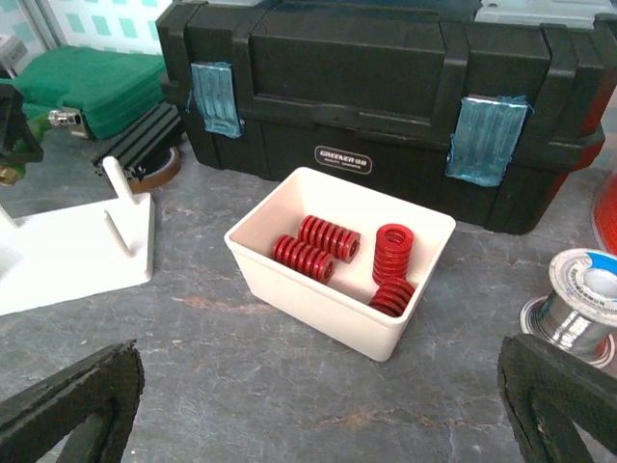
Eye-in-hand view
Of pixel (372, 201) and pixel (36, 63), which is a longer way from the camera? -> pixel (36, 63)
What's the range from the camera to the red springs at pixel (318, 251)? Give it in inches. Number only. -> 12.5
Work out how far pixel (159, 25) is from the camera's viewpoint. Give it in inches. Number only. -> 14.0
